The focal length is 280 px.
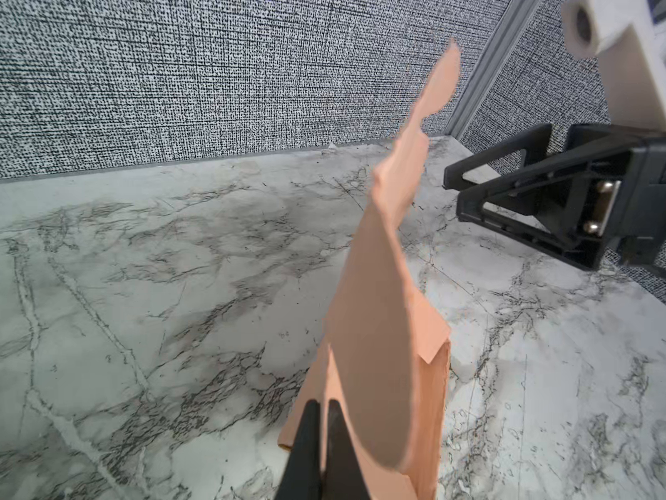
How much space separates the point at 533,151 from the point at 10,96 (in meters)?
0.51

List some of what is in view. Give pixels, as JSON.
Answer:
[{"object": "thin card", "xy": [376, 346]}]

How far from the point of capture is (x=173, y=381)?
0.709 ft

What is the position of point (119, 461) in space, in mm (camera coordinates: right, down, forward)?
(-145, 133, 178)

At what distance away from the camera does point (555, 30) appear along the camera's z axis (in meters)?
0.55

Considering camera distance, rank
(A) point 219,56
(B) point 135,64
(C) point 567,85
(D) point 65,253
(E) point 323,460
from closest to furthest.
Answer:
(E) point 323,460 → (D) point 65,253 → (B) point 135,64 → (A) point 219,56 → (C) point 567,85

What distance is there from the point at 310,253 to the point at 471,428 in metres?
0.23

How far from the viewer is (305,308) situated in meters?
0.29

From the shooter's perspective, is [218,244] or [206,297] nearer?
[206,297]

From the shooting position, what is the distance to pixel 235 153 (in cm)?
45.9

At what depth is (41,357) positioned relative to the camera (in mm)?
202

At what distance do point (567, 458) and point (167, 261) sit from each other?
1.388ft

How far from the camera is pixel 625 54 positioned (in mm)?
165

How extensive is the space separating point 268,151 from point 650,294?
25.99 inches

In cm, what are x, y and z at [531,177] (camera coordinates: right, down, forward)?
(11.5, -3.9, 16.9)

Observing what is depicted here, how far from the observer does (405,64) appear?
0.54 m

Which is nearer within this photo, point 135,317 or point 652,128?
point 652,128

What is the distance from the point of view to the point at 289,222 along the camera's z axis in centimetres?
36.4
